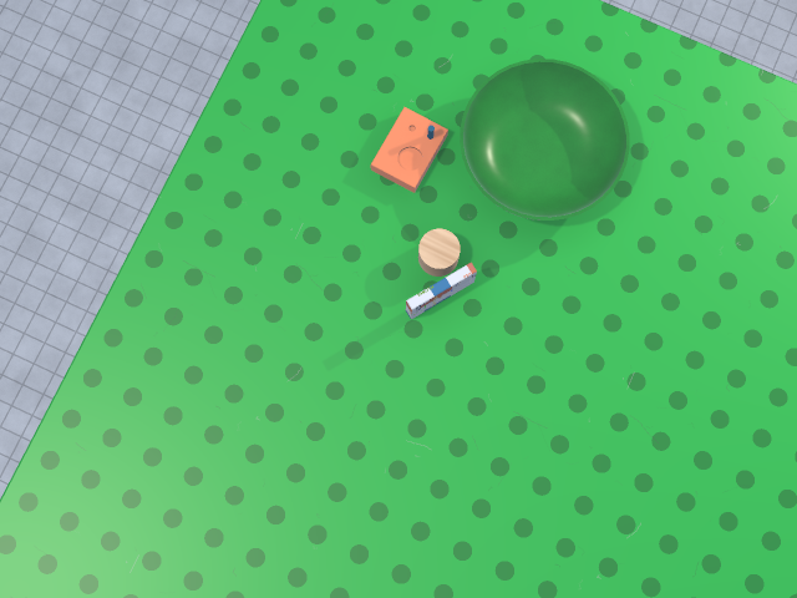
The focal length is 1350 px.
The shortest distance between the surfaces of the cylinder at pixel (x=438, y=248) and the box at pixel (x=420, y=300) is 0.9 cm.
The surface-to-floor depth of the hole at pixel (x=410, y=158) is 0.3 cm.
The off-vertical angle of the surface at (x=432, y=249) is 90 degrees.
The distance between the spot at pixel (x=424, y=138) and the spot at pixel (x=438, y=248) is 10.4 cm.
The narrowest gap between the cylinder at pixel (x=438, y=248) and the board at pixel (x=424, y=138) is 4.4 cm.
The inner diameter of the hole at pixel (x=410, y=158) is 2.2 cm.
